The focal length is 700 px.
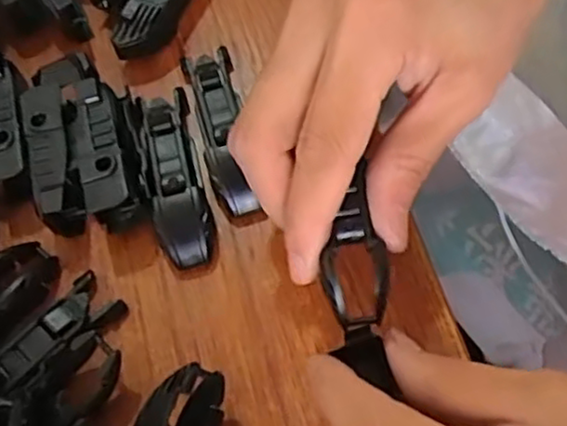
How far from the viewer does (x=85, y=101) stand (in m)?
0.254

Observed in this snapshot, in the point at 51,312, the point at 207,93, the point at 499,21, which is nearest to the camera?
the point at 499,21

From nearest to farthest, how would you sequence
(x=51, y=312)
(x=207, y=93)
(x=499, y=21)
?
1. (x=499, y=21)
2. (x=51, y=312)
3. (x=207, y=93)

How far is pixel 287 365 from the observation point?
0.236 meters

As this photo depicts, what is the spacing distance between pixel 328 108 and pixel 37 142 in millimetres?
118

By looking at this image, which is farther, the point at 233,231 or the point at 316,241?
the point at 233,231

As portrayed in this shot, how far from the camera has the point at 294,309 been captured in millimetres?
243

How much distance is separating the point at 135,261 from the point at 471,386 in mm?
126

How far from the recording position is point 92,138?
9.80 inches

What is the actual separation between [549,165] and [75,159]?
0.765 feet

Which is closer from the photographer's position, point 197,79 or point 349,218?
point 349,218

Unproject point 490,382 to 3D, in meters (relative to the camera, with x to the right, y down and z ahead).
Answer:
(0.057, 0.046, 0.191)

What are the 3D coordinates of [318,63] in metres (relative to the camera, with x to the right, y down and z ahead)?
(0.010, -0.042, 0.195)

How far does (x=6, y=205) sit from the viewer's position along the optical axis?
0.269 meters

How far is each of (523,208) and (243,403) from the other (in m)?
0.175

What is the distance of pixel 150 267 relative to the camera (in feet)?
0.833

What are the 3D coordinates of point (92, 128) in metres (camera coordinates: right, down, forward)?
(-0.068, -0.030, 0.251)

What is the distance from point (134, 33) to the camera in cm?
27.4

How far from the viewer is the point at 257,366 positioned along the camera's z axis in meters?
0.238

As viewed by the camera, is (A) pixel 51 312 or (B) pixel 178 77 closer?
(A) pixel 51 312

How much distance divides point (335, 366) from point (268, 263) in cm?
5.7

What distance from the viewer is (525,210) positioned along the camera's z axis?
1.087ft

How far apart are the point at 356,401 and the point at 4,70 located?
0.589 feet
